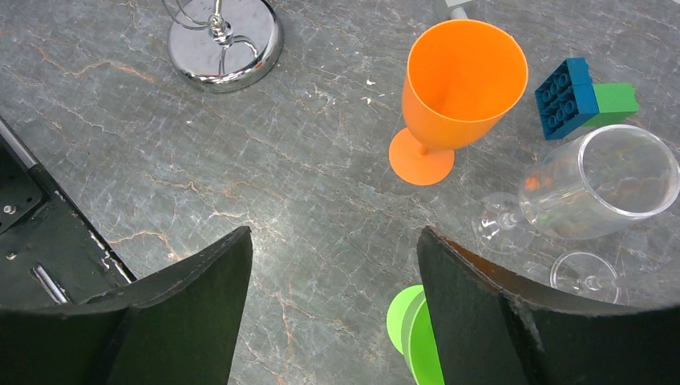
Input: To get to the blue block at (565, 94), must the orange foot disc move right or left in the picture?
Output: right
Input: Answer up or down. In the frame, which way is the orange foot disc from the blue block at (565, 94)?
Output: down
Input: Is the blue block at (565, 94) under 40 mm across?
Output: nope
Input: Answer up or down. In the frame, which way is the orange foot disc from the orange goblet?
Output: down
